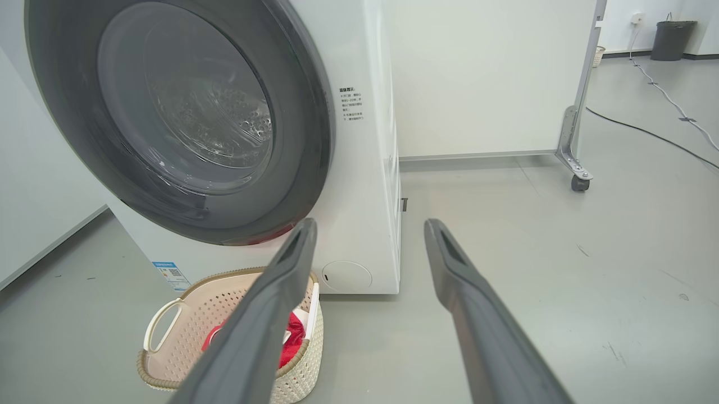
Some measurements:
- Which is the closer of the two, pixel [115, 286] or pixel [547, 318]? Tell me briefly.
- Pixel [547, 318], I think.
- Tell me which of pixel [647, 72] and pixel [80, 124] sits nearer to the lens. Tell me briefly.
- Pixel [80, 124] is closest.
- In this picture, how far from the camera is pixel [328, 238]? Answer in mm. A rough figure will do. Tell me briefly.
- I'd estimate 507 millimetres.
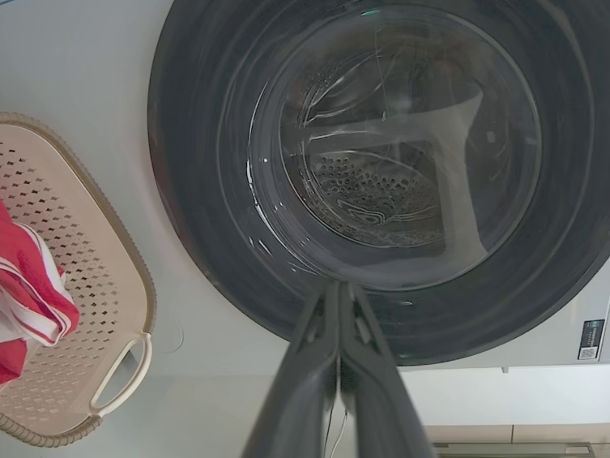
- Which is the closer of the two, pixel [37, 89] or pixel [206, 430]? Tell me briefly.
- Pixel [37, 89], I think.
- Tell me which of pixel [556, 61] and pixel [237, 67] sits nearer to the lens. Tell me briefly.
- Pixel [556, 61] is closest.
- In this picture, how far from the camera is pixel [37, 105]? Answer in mm. A rough figure will do. Tell me briefly.
- I'd estimate 427 millimetres.
